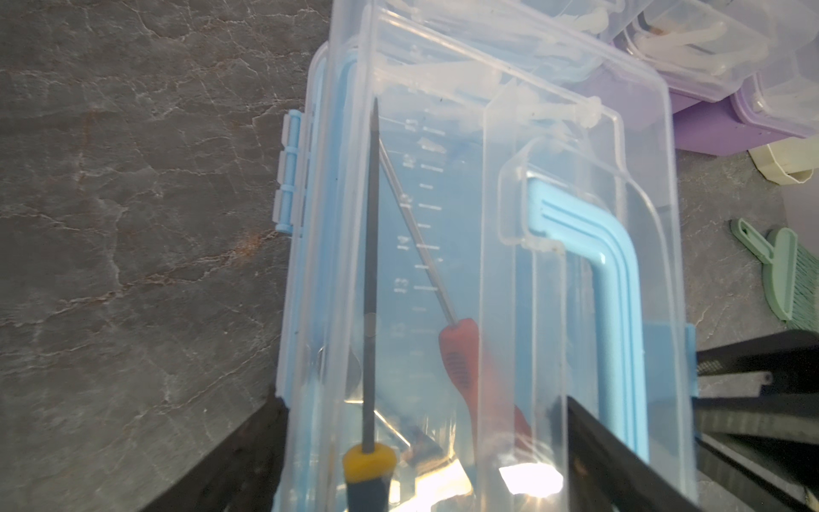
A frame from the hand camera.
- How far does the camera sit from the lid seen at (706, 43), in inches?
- Around 7.9 inches.
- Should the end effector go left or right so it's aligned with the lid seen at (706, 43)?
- Right.
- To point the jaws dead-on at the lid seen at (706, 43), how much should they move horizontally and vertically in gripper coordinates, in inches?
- Right by 8.2 inches, up by 4.7 inches.
